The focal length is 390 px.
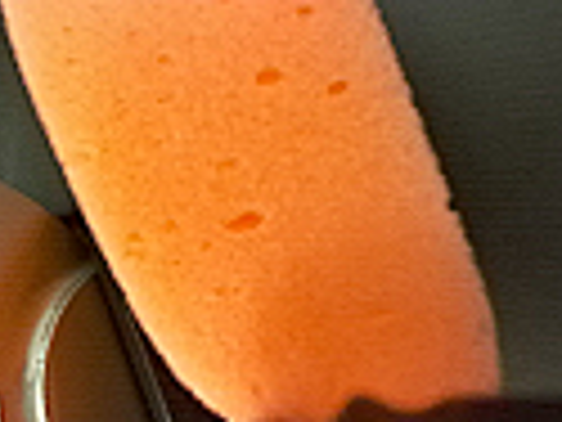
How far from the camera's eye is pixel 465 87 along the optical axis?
0.142m

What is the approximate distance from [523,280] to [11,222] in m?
0.197

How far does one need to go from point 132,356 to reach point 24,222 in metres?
0.078

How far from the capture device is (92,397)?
0.520ft

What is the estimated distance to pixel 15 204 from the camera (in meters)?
0.153

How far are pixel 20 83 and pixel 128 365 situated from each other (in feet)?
0.743

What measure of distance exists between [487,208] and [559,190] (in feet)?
0.069

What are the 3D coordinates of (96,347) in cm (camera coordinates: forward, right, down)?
(16.6, -8.2, 6.1)

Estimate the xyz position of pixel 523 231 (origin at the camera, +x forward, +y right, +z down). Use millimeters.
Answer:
(146, 84, 7)

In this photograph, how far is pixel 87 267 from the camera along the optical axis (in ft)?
0.559

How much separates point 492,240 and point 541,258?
0.053ft

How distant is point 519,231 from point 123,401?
0.577 feet

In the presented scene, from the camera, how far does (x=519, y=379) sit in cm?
15.7

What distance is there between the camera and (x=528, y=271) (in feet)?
0.488

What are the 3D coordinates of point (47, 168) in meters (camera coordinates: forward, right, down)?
(0.267, -0.169, -0.031)

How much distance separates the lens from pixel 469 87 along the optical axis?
14.2cm

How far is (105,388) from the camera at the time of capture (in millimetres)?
165

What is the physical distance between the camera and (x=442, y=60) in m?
0.142
